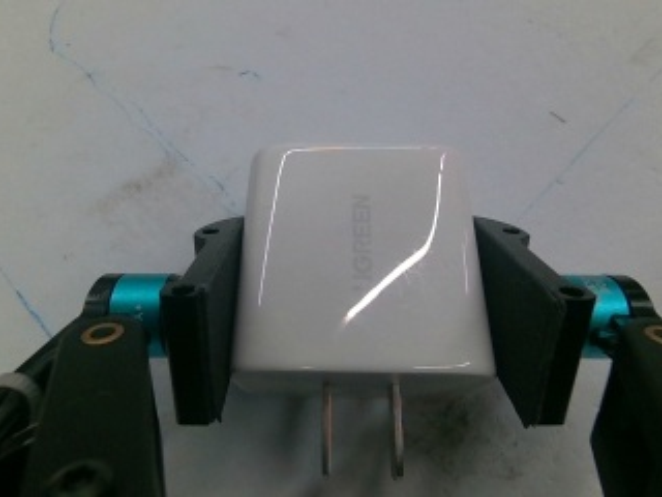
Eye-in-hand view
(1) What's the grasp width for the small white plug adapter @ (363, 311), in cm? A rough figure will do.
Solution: 4 centimeters or so.
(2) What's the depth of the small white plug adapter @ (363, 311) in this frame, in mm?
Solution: Estimated at 79 millimeters.
